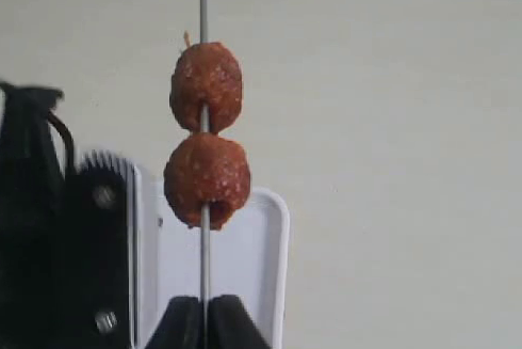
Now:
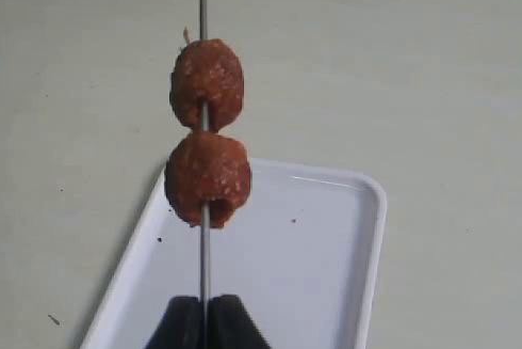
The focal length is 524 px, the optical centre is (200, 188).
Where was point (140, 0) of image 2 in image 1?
[30, 23]
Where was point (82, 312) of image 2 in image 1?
out of view
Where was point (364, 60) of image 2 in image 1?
[259, 72]
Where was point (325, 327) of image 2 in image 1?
hidden
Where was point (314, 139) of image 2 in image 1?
hidden
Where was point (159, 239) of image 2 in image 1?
hidden
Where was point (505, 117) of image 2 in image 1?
[391, 120]
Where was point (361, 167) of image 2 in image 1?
[264, 180]
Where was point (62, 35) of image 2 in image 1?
out of view
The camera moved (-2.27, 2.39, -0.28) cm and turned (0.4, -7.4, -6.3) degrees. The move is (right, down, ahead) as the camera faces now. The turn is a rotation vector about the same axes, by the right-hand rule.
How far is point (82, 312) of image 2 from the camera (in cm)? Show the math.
In image 1: out of view, so can't triangulate
Estimated depth ≈ 41.2 cm
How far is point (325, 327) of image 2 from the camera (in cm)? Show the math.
In image 1: hidden, so can't triangulate
Estimated depth ≈ 37.0 cm
